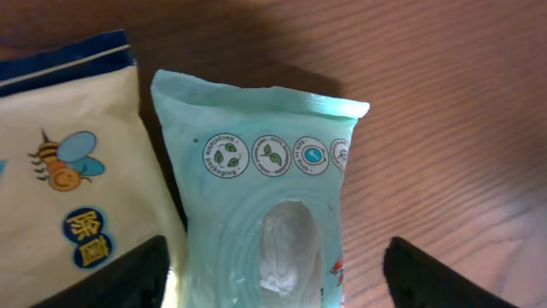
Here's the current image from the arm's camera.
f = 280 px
- I need to know whether the pale green wipes pack is less than 2 cm from the hand's fingertips.
= No.
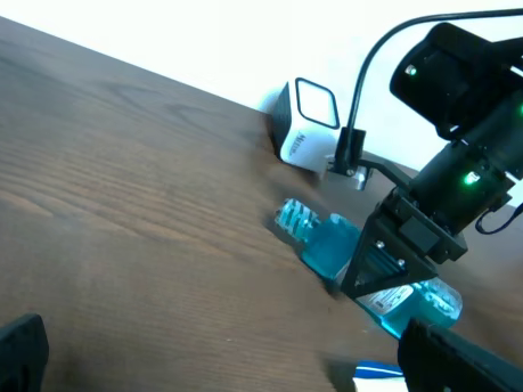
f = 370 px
- I need to know whether the bottle is less than 10 cm from the hand's fingertips.
= No.
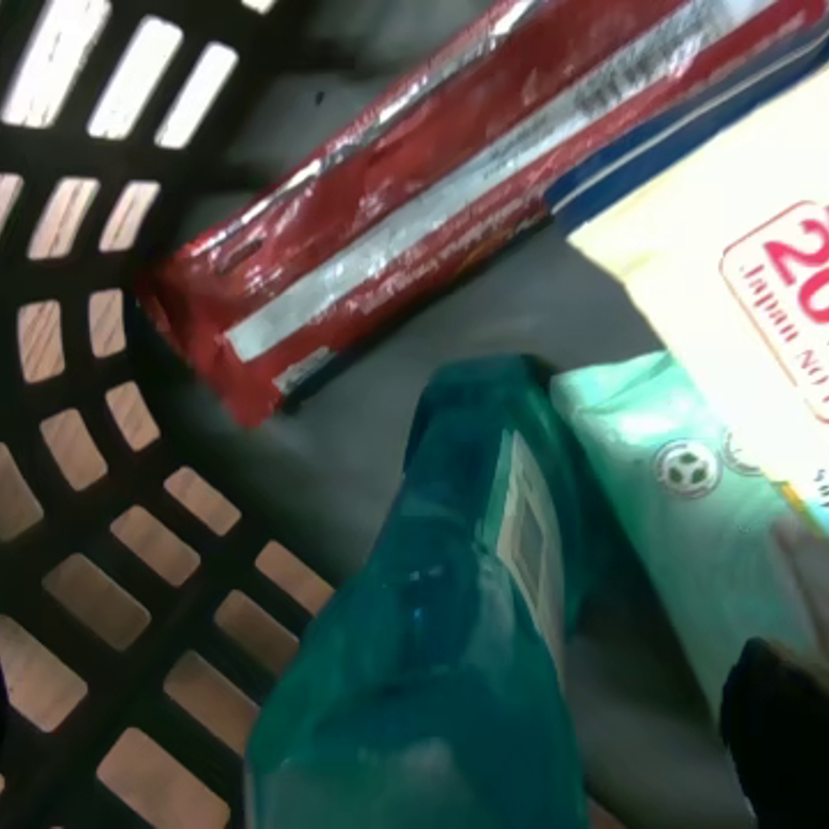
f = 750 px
- I need to know whether the teal translucent bottle is less than 1.2 cm from the hand's fingertips.
= No.
